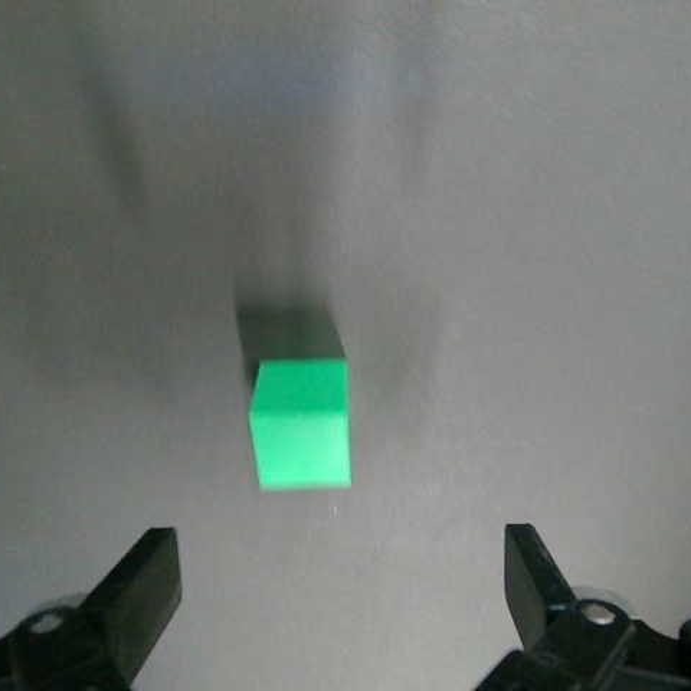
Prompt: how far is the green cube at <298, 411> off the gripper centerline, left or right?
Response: 18 mm to the left

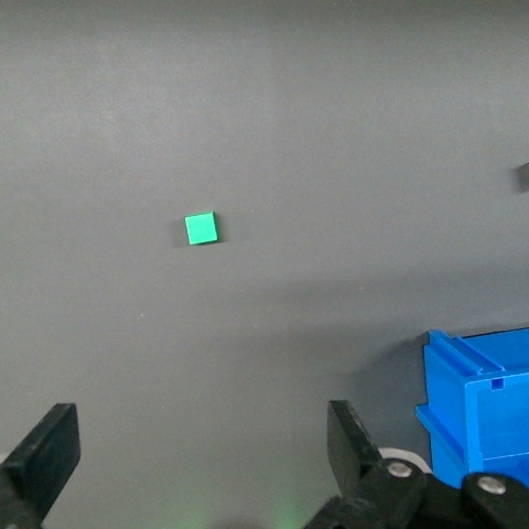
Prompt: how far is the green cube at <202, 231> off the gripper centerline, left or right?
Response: 28 mm to the left

